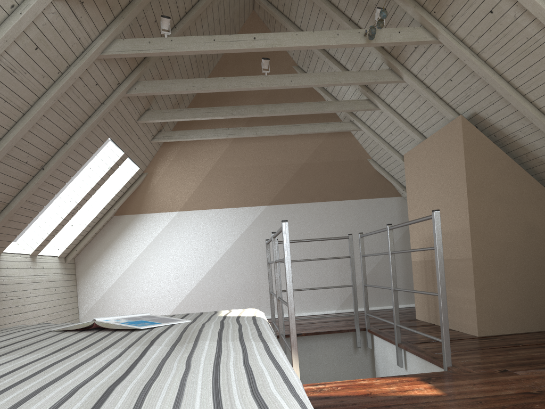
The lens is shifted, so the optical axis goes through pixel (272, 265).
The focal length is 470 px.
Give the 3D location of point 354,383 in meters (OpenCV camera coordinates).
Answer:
(0.39, 0.57, 2.26)

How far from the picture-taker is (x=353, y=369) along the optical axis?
439 cm

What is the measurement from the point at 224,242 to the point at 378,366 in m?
2.31

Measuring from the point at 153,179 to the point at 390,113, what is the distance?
2.55m

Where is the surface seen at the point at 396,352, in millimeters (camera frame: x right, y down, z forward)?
(859, 600, 3235)

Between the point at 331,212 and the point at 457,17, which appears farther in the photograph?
the point at 331,212

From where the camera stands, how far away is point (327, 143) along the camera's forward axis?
500cm

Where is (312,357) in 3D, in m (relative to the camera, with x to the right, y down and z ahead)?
(0.38, 0.86, 4.37)

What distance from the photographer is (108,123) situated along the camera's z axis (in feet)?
11.5

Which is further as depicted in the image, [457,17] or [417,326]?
[417,326]

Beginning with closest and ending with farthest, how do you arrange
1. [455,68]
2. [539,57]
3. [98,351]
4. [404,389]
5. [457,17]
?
[98,351], [404,389], [539,57], [457,17], [455,68]

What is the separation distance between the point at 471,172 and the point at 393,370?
1.54 meters

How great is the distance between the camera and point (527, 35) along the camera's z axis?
240 centimetres

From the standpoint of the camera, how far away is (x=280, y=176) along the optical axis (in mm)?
5177

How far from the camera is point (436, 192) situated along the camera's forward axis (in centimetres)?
373

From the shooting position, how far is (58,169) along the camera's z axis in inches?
133

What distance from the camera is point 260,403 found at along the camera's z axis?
0.48 m

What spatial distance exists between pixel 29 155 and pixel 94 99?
55 cm

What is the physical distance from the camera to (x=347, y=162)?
5.16 meters

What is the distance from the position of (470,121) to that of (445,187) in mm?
500

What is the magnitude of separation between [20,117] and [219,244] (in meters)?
2.93

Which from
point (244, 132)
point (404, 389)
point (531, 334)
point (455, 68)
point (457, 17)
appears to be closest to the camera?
point (404, 389)

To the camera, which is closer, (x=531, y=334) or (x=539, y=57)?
(x=539, y=57)
